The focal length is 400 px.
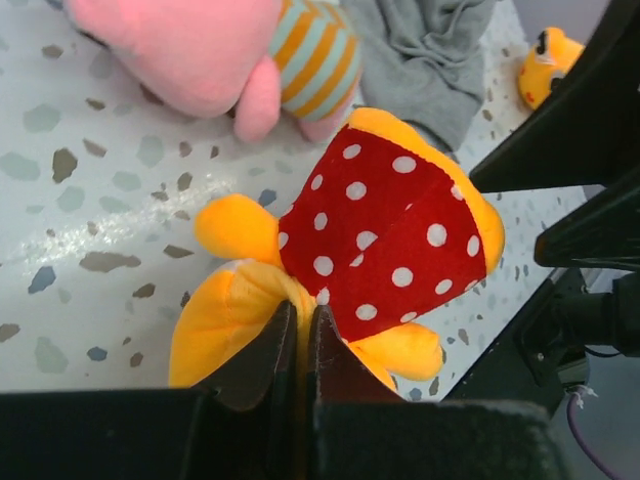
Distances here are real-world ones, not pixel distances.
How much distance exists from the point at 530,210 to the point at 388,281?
461 mm

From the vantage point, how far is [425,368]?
175 millimetres

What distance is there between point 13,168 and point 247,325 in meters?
0.168

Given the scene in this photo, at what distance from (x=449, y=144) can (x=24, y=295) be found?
39.1cm

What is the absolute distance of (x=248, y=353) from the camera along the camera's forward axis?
0.092 meters

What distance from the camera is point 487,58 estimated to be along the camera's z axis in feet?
1.754

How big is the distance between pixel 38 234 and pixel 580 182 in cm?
29.4

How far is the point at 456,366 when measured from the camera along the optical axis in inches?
15.24

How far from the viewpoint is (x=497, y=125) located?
1.698 ft

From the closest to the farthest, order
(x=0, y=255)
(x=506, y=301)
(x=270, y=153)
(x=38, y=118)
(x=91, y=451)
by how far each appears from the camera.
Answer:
1. (x=91, y=451)
2. (x=0, y=255)
3. (x=38, y=118)
4. (x=270, y=153)
5. (x=506, y=301)

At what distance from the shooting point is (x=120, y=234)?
23.8 centimetres

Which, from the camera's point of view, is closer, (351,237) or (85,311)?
(351,237)

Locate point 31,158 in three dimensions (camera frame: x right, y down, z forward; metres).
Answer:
(-0.158, -0.045, 0.219)

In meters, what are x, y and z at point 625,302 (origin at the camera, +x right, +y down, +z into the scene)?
(0.324, 0.066, 0.412)

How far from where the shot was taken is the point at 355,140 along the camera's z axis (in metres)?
0.164

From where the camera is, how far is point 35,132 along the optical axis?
0.222 m

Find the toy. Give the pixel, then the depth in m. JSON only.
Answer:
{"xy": [393, 221], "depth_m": 0.148}
